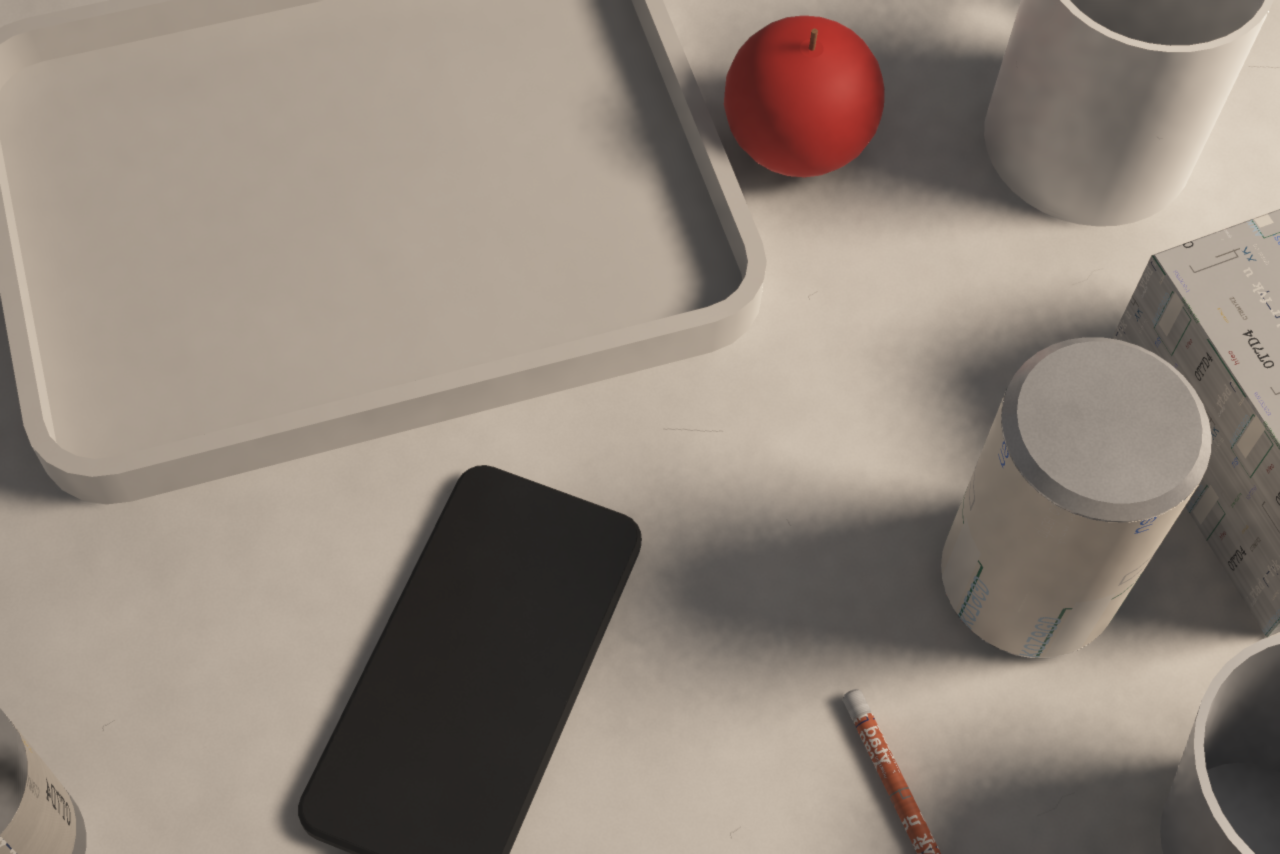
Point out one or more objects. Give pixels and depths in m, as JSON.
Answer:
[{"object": "can", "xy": [1072, 494], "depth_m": 0.568}]

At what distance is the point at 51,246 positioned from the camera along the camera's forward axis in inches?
29.23

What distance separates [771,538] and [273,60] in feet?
0.991

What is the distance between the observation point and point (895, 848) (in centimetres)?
63.7

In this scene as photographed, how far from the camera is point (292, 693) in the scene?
65.8 centimetres

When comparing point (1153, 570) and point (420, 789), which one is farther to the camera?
point (1153, 570)

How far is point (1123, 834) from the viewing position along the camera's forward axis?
0.641 metres

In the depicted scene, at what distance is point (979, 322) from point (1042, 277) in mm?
35

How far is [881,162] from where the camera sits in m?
0.777

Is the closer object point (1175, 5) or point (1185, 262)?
point (1185, 262)

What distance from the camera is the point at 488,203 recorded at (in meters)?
0.758

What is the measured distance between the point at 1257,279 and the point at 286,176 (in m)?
0.383

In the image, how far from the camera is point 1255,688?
1.987 feet

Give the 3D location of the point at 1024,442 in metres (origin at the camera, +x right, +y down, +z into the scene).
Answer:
(0.119, 0.005, 0.575)

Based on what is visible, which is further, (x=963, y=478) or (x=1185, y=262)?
(x=963, y=478)

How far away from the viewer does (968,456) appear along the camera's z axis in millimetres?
711

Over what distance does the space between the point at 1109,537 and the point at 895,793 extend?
0.410 feet

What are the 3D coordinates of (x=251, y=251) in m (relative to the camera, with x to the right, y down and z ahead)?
(-0.156, -0.070, 0.744)
